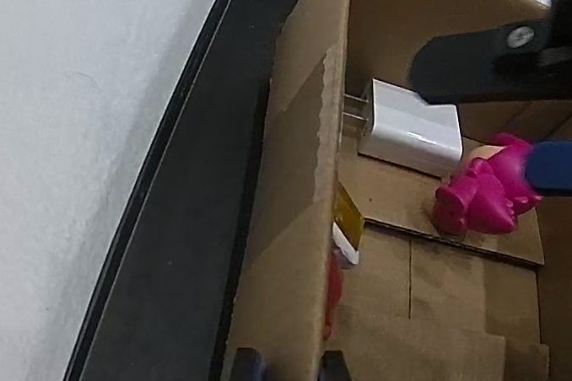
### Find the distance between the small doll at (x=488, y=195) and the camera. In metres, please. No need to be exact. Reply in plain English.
Along the camera's viewing axis, the small doll at (x=488, y=195) is 0.25 metres out.

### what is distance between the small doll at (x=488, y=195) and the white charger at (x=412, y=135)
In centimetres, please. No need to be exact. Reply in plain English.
A string stretched from the small doll at (x=488, y=195) to the white charger at (x=412, y=135) would measure 4 centimetres.

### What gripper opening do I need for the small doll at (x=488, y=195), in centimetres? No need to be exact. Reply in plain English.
To grasp the small doll at (x=488, y=195), the gripper must open about 3 centimetres.

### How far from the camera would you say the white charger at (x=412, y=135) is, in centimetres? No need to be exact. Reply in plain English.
The white charger at (x=412, y=135) sits 27 centimetres from the camera.

